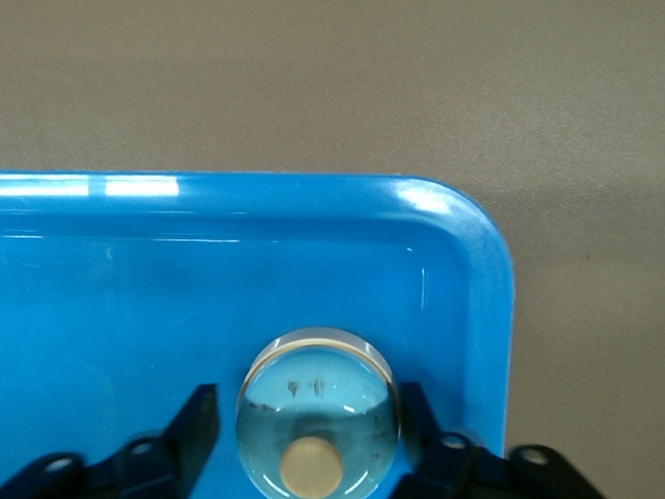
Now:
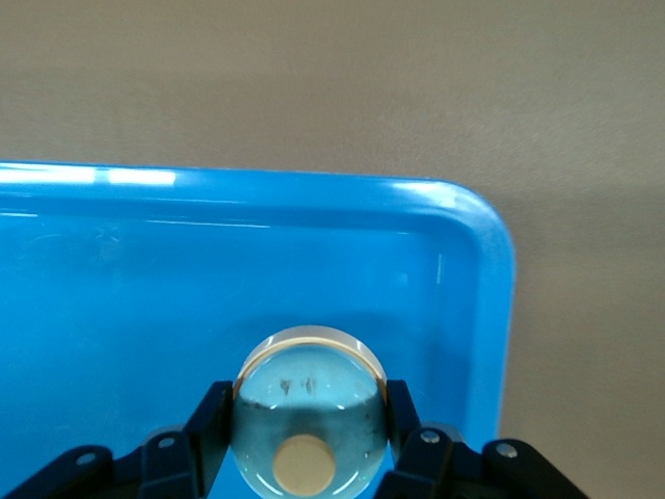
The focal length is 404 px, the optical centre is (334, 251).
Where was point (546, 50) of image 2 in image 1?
[544, 17]
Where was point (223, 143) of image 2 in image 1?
[162, 144]
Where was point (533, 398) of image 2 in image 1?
[545, 440]
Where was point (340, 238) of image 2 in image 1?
[302, 252]
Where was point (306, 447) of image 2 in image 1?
moved
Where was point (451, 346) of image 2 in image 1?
[439, 381]
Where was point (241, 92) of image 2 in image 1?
[181, 82]
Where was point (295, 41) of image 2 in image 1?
[242, 19]
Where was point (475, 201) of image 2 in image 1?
[458, 202]
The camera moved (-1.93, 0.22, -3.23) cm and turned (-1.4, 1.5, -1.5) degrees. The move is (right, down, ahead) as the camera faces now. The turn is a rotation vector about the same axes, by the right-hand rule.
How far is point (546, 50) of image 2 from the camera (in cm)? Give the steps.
Same point in image 1: (544, 17)
Lens distortion: small
With the camera's turn undone = (544, 17) rotated by (1.4, -1.5, 1.5) degrees = (540, 12)
Disparity in y = 12 - 50 = -38 px
Pixels from centre = 12 - 251 = -239 px
Depth = (focal length * move down - pixels from centre * move ahead) / disparity = (404 * 0.22 - (-239) * (-3.23)) / (-38) = (88.88 - 771.97) / (-38) = -683.09 / (-38) = 18.0 cm
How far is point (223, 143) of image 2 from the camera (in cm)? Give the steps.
Same point in image 1: (162, 144)
Lens distortion: small
With the camera's turn undone = (162, 144) rotated by (1.4, -1.5, 1.5) degrees = (151, 127)
Disparity in x = 151 - 223 = -72 px
Pixels from centre = 151 - 334 = -183 px
Depth = (focal length * move right - pixels from centre * move ahead) / disparity = (404 * (-1.93) - (-183) * (-3.23)) / (-72) = (-779.72 - 591.09) / (-72) = -1370.81 / (-72) = 19.0 cm
